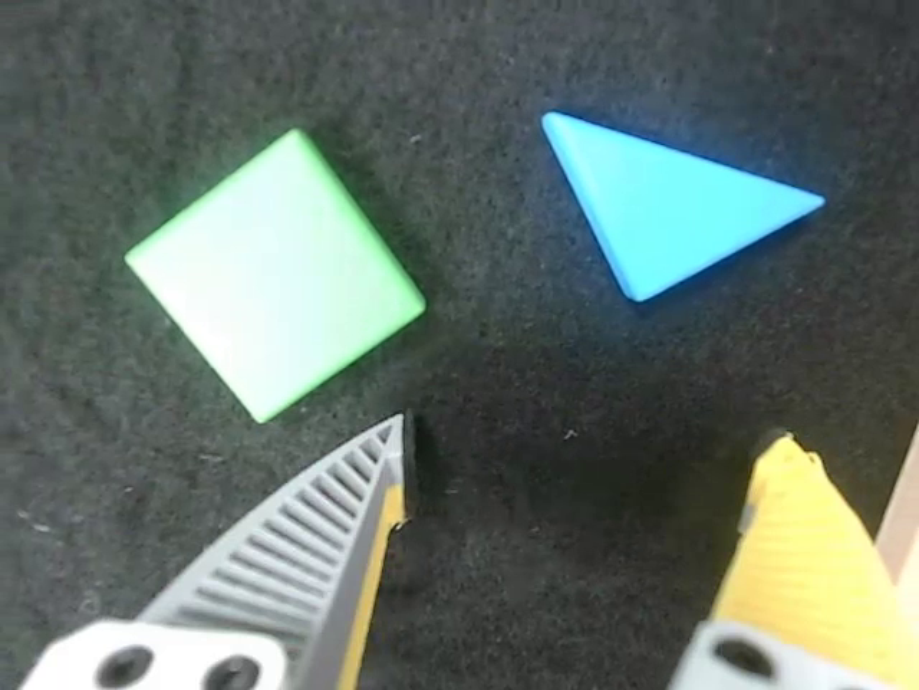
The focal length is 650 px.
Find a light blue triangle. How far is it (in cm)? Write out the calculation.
Position in the image: (668, 201)
Endpoints: (638, 301), (685, 153)
Span in pixels = sqrt((685 - 638)**2 + (301 - 153)**2) = 155 px
Physical span ~ 2.4 cm
Distance = focal length * physical span / span in pixels = 650 * 2.4 / 155 = 10.1 cm
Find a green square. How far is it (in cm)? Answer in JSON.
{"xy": [272, 272], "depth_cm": 10.6}
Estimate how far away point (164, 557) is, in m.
0.128
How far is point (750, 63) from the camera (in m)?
0.109
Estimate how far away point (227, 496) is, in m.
0.125
